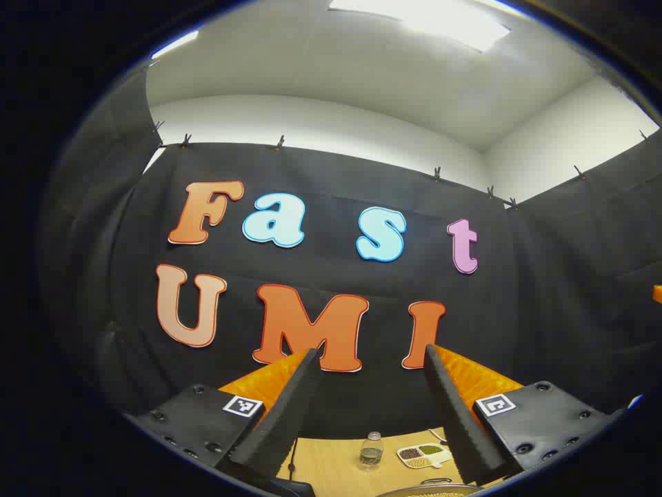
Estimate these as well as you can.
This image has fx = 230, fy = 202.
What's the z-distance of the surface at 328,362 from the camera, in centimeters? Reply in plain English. The surface at 328,362 appears at a camera distance of 55.8cm.
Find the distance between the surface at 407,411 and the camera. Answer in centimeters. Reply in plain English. Along the camera's viewing axis, the surface at 407,411 is 51.6cm out.
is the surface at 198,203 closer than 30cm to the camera no
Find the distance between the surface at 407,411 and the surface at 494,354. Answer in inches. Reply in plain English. Taking depth into account, the surface at 407,411 and the surface at 494,354 are 15.1in apart.
